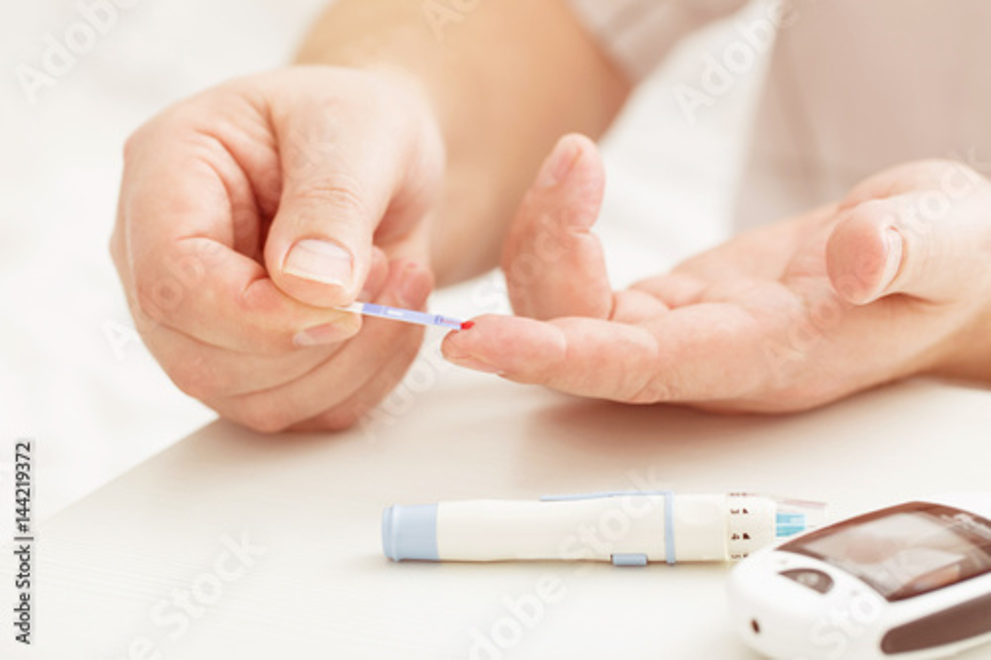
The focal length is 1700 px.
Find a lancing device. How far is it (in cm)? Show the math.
Pixel: (597, 528)
Edge pixels: (383, 536), (823, 520)
Apparent size = √((823 − 383)² + (536 − 520)²) = 440 px
Actual size ≈ 10.3 cm
Distance = focal length × actual size / apparent size = 1700 × 10.3 / 440 = 39.8 cm
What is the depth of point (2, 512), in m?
0.530
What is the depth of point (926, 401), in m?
0.478
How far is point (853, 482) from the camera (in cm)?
43.2
